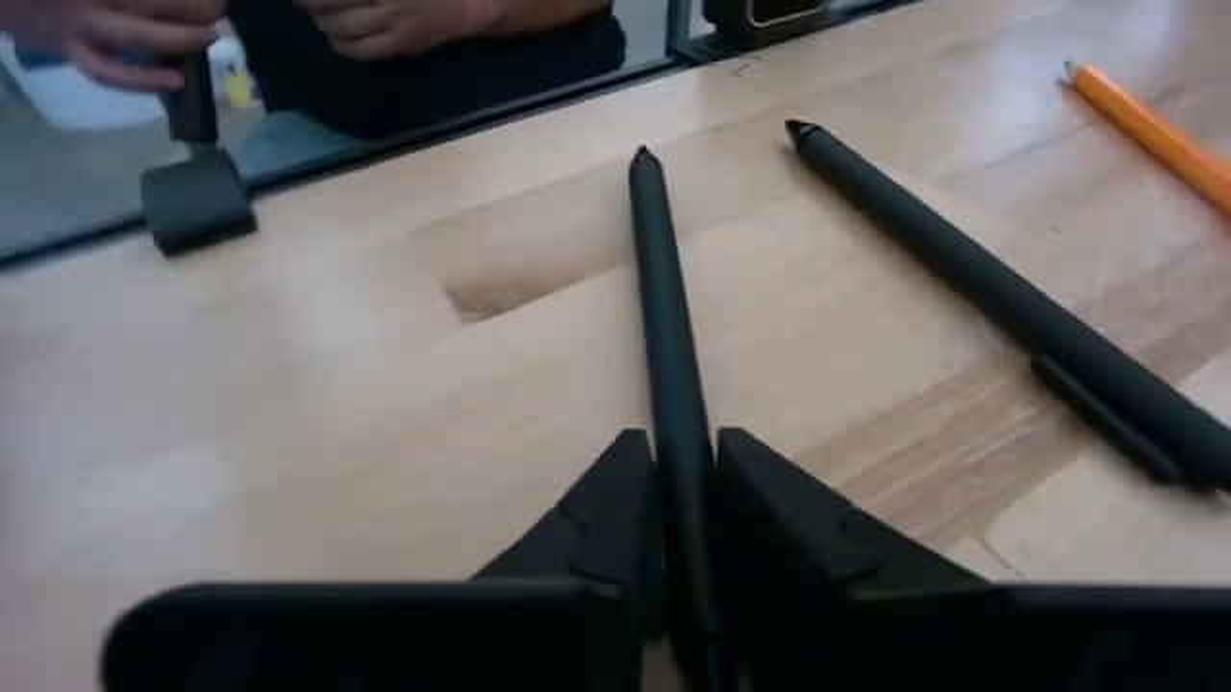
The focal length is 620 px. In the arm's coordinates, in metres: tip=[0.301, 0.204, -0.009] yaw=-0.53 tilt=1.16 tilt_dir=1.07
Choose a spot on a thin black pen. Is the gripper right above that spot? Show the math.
Thin black pen: at (660, 329)
Going straight down, the gripper lands at: (678, 455)
Offset right in the picture ≈ -0.002 m
Offset up in the picture ≈ 0.029 m
Picture right, in the arm's axes = (cos(yaw), sin(yaw)) = (cos(-0.53), sin(-0.53)) = (0.863, -0.506)
Picture up, in the arm's axes = (-sin(yaw), cos(yaw)) = (0.506, 0.863)
Move = offset right * picture right + offset up * picture up = -0.002 * (0.863, -0.506) + 0.029 * (0.506, 0.863) = (0.013, 0.026) m
New position = tip + move = (0.301, 0.204) + (0.013, 0.026) = (0.314, 0.230) m
Length of the move = sqrt(0.013^2 + 0.026^2) = 0.029 m
Lined up (within 0.02 m)? 0.029 >= 0.02, so no
